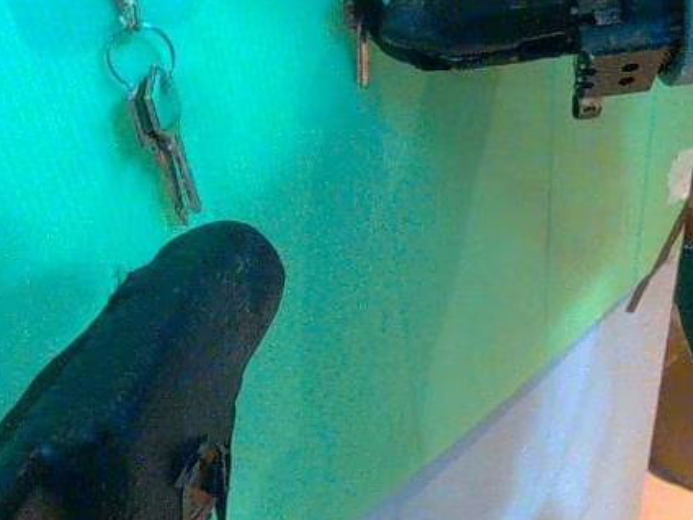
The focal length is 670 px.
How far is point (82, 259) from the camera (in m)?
0.201
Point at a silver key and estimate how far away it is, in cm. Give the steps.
Pixel: (156, 97)
Endpoints: (148, 72), (178, 217)
Apparent size = √((178 − 148)² + (217 − 72)²) = 148 px
True size ≈ 4.7 cm
Depth = focal length × true size / apparent size = 670 × 4.7 / 148 = 21.3 cm
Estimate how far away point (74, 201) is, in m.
0.194
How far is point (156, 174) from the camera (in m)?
0.209
